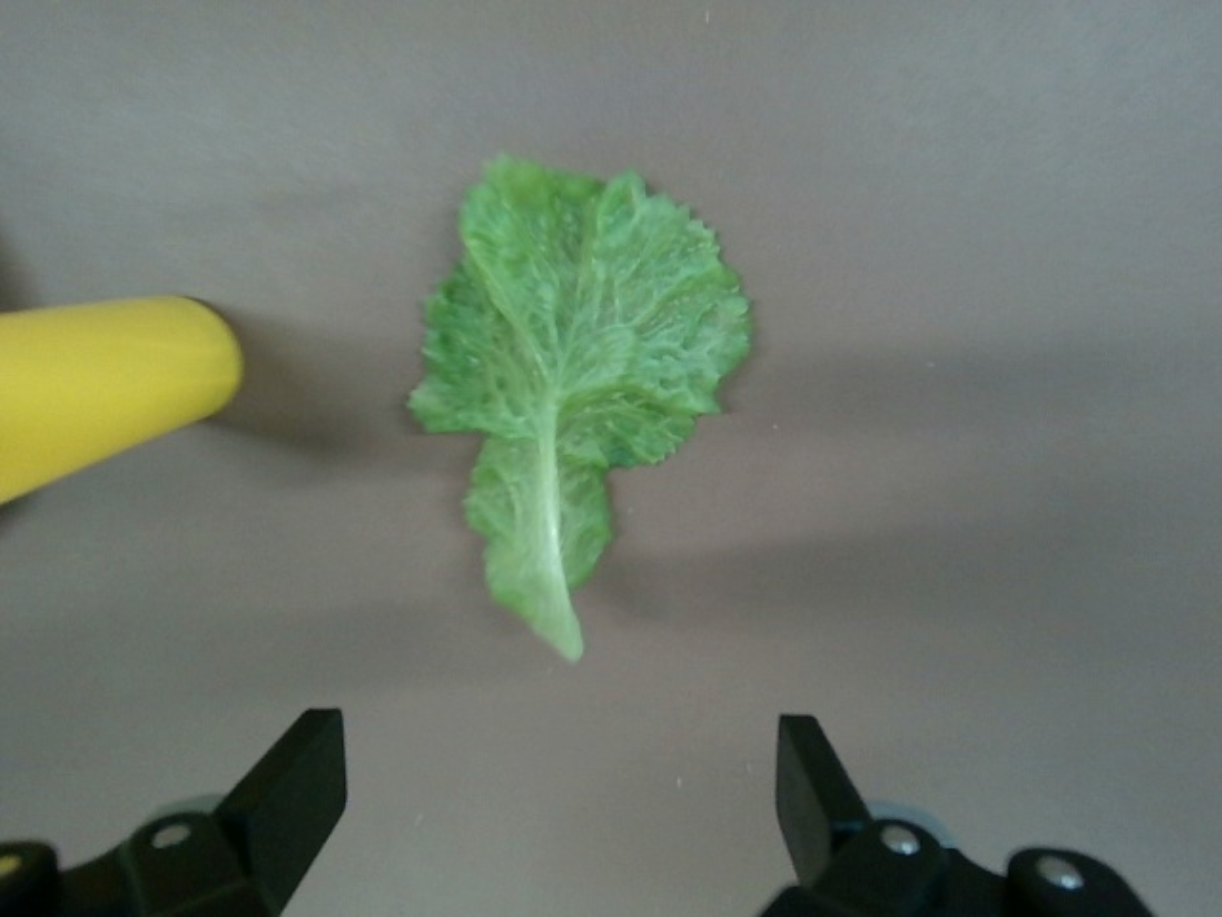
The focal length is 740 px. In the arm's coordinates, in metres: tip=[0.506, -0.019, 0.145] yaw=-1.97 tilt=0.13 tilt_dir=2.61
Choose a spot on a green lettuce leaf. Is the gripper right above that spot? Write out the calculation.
Green lettuce leaf: at (587, 323)
Going straight down, the gripper lands at: (589, 538)
Offset right in the image ≈ 0.000 m
Offset up in the image ≈ 0.082 m
Image right, in the arm's axes = (cos(yaw), sin(yaw)) = (cos(-1.97), sin(-1.97)) = (-0.389, -0.921)
Image up, in the arm's axes = (-sin(yaw), cos(yaw)) = (0.921, -0.389)
Move = offset right × image right + offset up × image up = 0.000 × (-0.389, -0.921) + 0.082 × (0.921, -0.389) = (0.076, -0.032) m
Goal = tip + move = (0.506, -0.019) + (0.076, -0.032) = (0.582, -0.051) m
Length of the move = √(0.076² + (-0.032)²) = 0.082 m
Lined up (within 0.02 m)? 0.082 ≥ 0.02, so no
